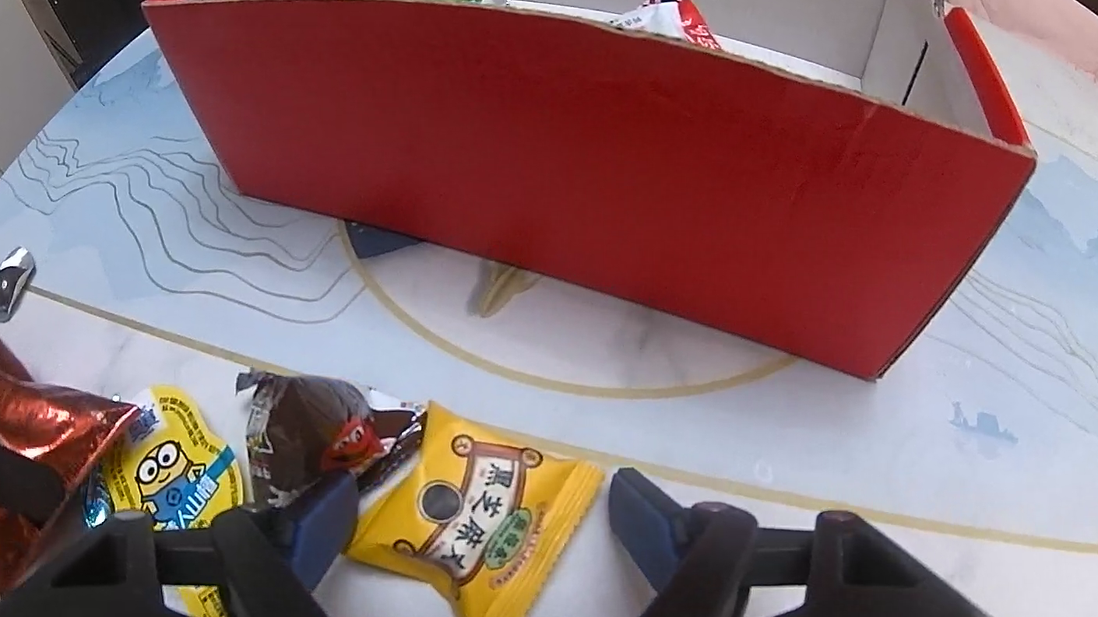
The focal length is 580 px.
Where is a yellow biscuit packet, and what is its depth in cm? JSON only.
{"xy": [483, 516], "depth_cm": 14.6}
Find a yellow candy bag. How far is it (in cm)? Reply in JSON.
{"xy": [168, 467], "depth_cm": 17.1}
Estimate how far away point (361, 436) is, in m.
0.149
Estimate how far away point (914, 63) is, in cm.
16.2
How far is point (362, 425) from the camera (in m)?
0.150
